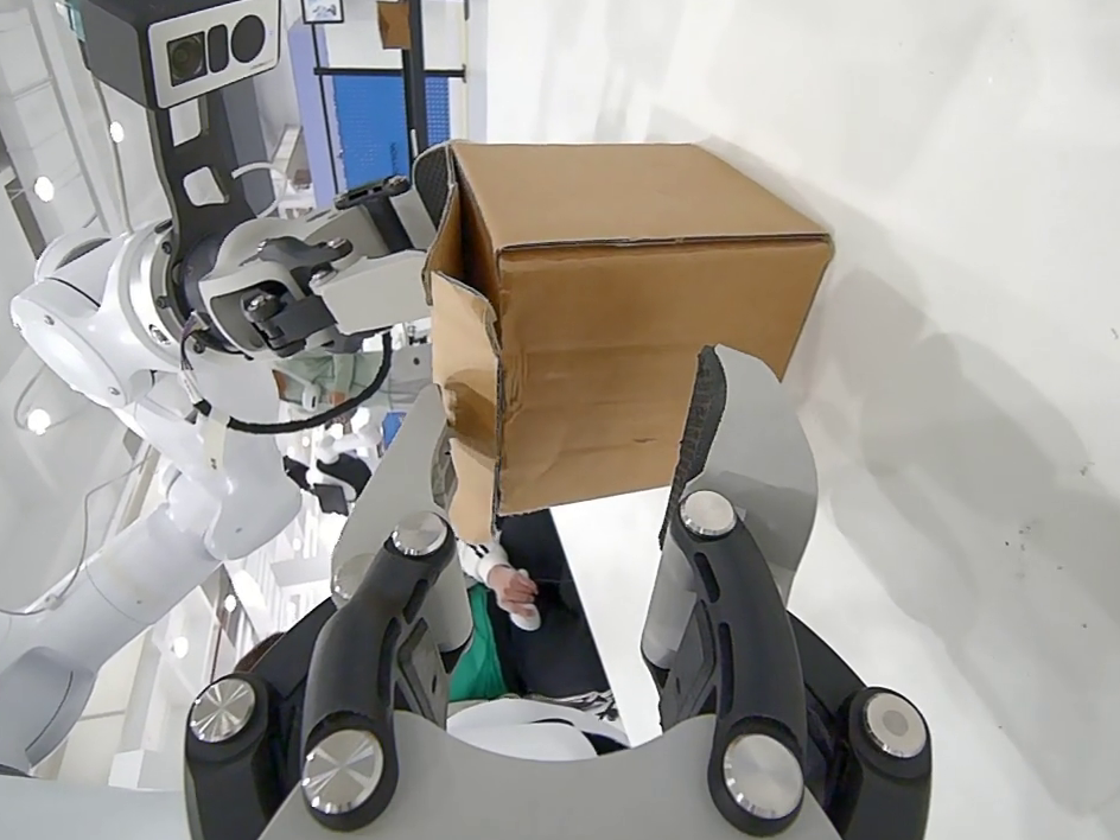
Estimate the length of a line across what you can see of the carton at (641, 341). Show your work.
Physical size ≈ 9.4 cm
Endpoints: (433, 341), (797, 341)
Apparent size = 797 - 433 = 364 px
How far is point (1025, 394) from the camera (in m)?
0.092
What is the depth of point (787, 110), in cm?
14.3
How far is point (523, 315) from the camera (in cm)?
12.1
